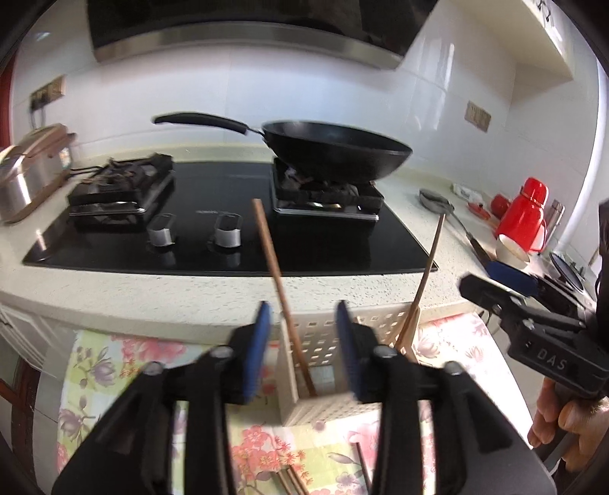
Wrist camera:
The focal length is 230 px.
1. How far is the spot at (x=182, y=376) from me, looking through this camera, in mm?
66
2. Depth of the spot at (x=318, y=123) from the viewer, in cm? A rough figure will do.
53
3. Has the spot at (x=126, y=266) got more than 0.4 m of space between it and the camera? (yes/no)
No.
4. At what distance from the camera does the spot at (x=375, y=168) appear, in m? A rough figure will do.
0.36
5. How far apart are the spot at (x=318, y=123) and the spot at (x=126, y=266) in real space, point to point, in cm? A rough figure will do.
52
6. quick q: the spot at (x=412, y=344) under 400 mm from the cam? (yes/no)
Yes.
